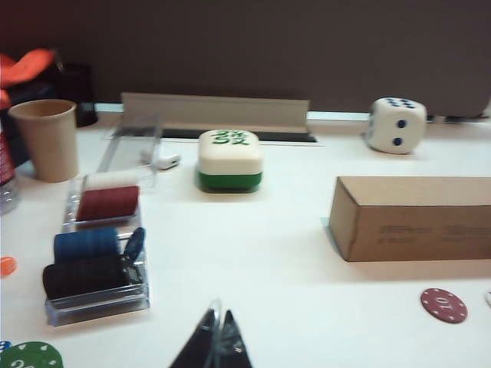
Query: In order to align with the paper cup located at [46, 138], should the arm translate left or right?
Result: left
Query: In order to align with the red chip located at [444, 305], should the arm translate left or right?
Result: right
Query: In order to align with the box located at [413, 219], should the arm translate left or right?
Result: right
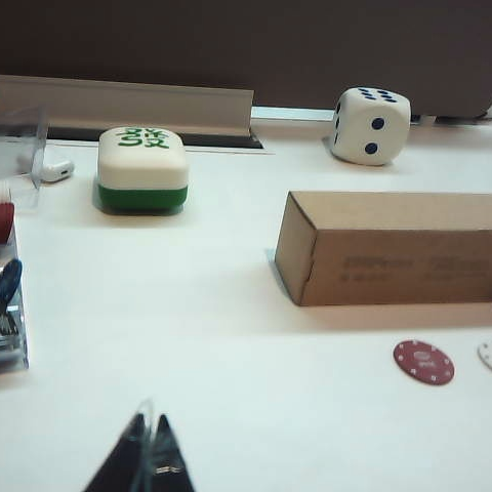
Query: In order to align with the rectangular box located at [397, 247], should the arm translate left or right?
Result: right
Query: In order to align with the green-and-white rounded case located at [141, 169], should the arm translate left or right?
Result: left
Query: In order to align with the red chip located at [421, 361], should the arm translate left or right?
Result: right
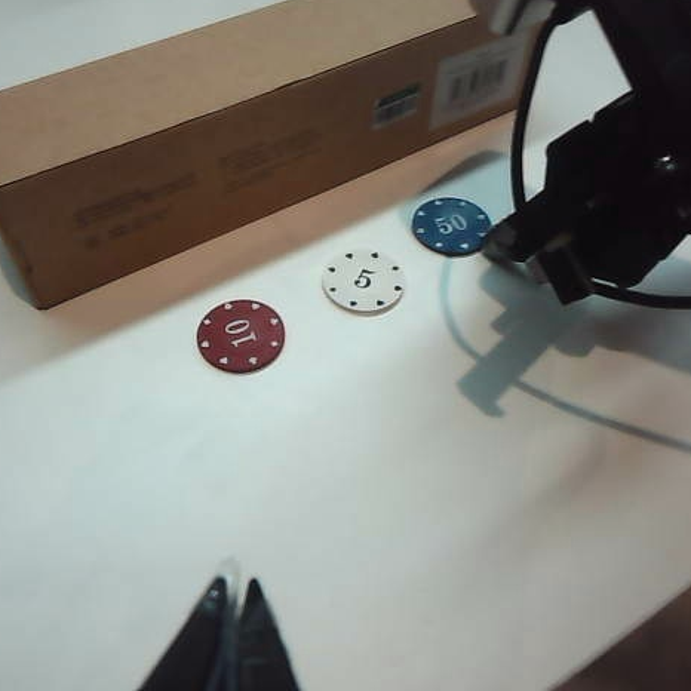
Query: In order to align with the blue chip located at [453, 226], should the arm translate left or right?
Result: right
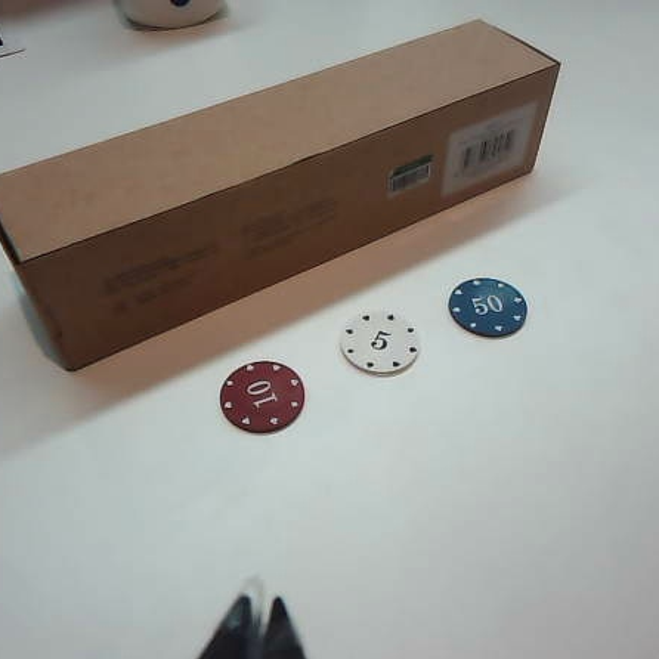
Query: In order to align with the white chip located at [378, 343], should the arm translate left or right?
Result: right
